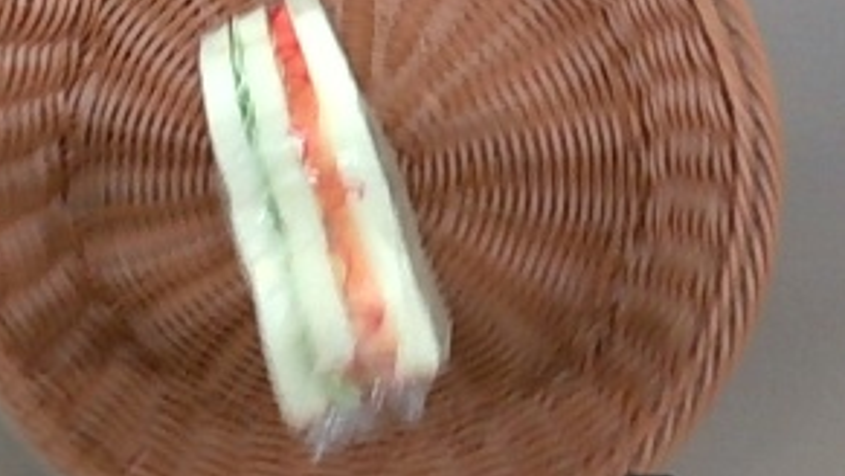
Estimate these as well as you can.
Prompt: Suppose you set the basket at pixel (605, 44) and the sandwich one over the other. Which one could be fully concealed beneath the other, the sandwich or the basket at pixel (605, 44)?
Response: the sandwich

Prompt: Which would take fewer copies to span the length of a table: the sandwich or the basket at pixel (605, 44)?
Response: the basket

